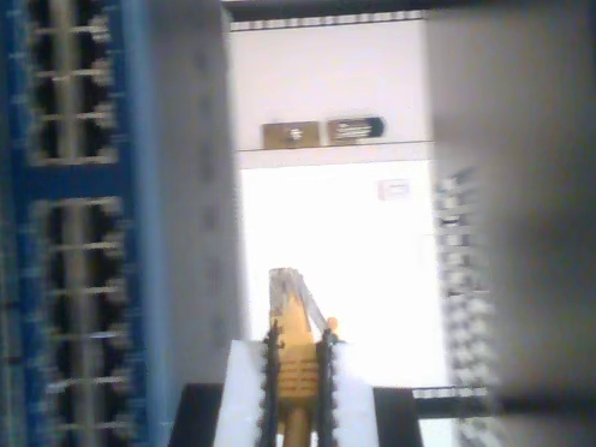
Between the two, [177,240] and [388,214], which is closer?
[177,240]

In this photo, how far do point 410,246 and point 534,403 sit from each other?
9.404ft

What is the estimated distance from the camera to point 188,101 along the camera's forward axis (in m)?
0.318

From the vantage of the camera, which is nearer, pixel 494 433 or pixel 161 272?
pixel 161 272

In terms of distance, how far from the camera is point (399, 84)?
11.143 feet

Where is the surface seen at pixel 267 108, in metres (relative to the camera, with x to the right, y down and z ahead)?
(-0.147, -0.549, 3.483)

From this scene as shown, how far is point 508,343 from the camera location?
1.375 ft

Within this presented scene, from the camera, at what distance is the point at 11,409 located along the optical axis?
23.6cm

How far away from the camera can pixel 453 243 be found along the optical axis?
0.570 meters

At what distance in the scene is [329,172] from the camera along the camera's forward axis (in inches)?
131.32

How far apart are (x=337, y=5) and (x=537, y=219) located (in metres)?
0.651

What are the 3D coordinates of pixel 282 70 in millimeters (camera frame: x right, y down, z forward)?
(-72, -730, 3465)

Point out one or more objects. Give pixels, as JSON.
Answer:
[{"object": "cable", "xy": [294, 365]}]

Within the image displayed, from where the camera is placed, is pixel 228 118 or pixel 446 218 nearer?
pixel 228 118

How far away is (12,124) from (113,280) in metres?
0.060

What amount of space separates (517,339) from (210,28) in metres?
0.237

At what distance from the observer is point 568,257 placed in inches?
11.87

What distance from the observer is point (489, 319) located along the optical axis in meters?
0.466
